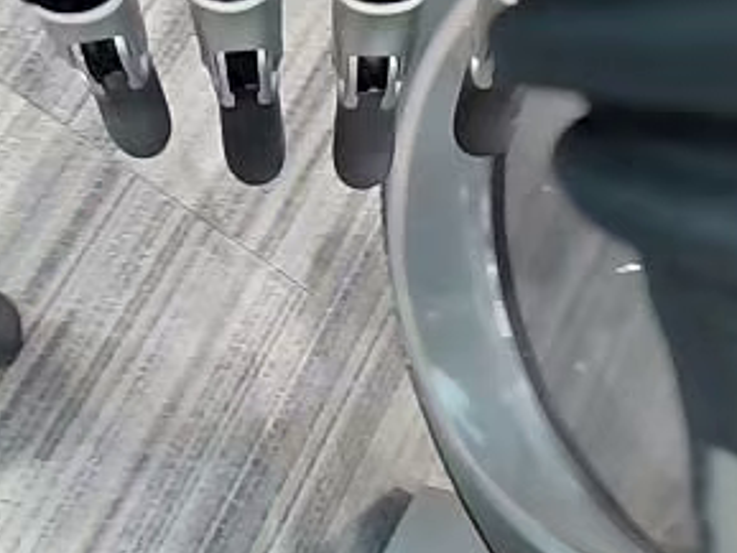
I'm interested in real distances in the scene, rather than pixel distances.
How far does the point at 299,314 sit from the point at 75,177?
20.6 cm

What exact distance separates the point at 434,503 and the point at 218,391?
0.609 ft

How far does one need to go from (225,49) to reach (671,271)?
0.11 meters

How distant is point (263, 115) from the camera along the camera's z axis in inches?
6.98

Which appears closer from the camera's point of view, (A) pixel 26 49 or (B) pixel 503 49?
(B) pixel 503 49

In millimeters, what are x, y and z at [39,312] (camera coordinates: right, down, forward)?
(-238, 26, 564)

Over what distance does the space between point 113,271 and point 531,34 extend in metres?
0.56

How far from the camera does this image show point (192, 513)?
0.60m

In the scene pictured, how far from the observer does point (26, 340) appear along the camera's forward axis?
0.56 meters

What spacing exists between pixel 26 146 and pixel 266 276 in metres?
0.20

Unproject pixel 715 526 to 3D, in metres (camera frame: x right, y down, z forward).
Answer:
(0.033, 0.024, 0.079)

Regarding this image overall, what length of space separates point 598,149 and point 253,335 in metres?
0.58

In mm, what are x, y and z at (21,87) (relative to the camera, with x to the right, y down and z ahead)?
(-254, -138, 573)

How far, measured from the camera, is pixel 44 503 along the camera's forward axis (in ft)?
1.82

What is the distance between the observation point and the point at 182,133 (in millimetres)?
621

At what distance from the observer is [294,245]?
26.00 inches

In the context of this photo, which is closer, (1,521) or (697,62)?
(697,62)

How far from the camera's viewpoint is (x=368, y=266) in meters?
0.69

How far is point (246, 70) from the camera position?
158mm

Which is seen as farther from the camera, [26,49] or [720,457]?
[26,49]

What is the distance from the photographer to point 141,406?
0.59 meters
